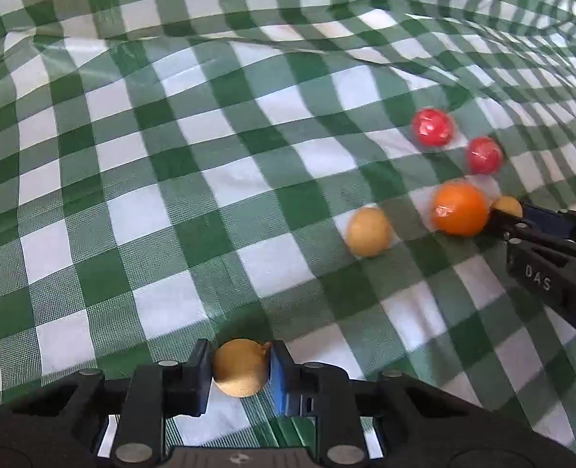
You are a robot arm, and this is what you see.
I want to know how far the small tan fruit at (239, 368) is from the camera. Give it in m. Maybe 0.132 m.
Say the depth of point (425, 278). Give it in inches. Roughly 7.9 in.
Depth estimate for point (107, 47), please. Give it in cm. Close to 23.0 cm.
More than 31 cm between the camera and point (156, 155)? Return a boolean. false
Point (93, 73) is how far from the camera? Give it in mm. 236 mm or so.
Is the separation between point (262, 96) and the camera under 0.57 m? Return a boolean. true
